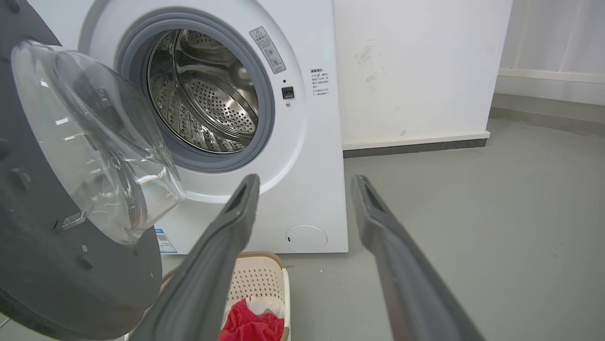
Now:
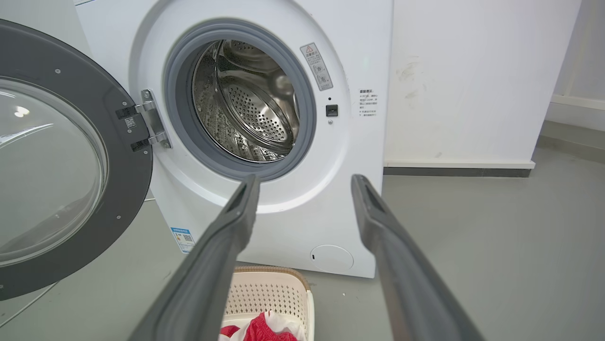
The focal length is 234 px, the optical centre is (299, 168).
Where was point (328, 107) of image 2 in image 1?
[284, 89]
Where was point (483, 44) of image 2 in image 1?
[433, 24]
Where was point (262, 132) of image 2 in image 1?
[229, 126]
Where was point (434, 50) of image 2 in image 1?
[388, 33]
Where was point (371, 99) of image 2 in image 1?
[322, 77]
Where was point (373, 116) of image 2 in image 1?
[326, 95]
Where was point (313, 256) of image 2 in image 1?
[288, 239]
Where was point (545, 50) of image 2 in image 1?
[489, 26]
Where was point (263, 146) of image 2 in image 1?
[231, 139]
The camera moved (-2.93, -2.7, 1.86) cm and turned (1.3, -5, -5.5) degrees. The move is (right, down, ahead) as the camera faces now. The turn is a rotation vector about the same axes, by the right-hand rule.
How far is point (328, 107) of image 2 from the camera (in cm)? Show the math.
In image 1: (284, 89)
Lens distortion: small
Without the rotation = (284, 89) rotated by (-1.3, 5, 5.5) degrees = (312, 95)
Parallax in x = 312 - 328 = -16 px
Pixels from centre = 312 - 299 = 13 px
Depth = (focal length * move right - pixels from centre * move ahead) / parallax = (234 * (-2.93) - 13 * 1.86) / (-16) = (-685.62 - 24.18) / (-16) = -709.8 / (-16) = 44.4 cm
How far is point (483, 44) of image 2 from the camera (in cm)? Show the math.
In image 1: (433, 24)
Lens distortion: too large to triangulate
Depth by eye: about 78.8 cm
